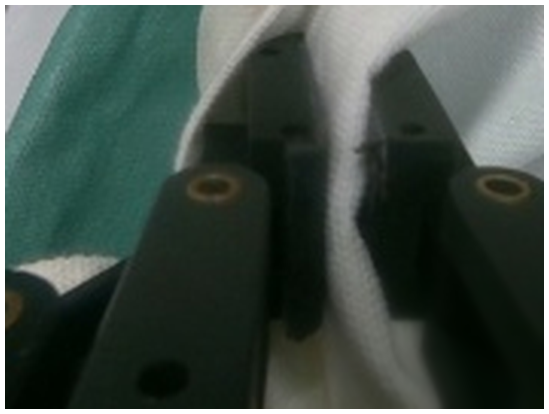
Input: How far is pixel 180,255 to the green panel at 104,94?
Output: 8.0cm
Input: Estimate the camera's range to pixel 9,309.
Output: 6.6cm
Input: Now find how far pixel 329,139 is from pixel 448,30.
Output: 3.5cm
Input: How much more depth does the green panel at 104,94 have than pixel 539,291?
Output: 7.6cm
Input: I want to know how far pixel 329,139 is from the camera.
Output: 9.6cm
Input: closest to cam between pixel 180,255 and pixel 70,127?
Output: Pixel 180,255
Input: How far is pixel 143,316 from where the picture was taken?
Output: 6.1cm
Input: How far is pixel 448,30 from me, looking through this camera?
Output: 11.3cm
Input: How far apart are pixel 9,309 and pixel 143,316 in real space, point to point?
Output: 1.5cm
